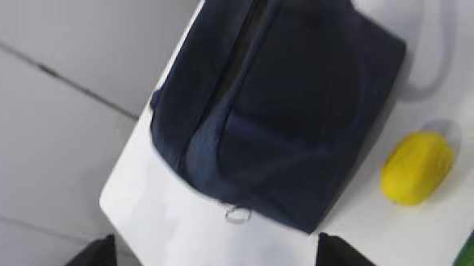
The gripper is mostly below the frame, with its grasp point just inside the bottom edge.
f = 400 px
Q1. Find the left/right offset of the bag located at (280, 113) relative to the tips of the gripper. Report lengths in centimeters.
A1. 6.2 cm to the right, roughly.

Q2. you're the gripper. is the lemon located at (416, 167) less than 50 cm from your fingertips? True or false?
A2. true

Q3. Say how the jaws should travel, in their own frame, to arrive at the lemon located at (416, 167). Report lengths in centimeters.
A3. Move the gripper 17.0 cm to the right, 5.4 cm down and 19.7 cm forward.

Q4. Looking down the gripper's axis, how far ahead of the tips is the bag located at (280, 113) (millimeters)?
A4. 232 mm or so.

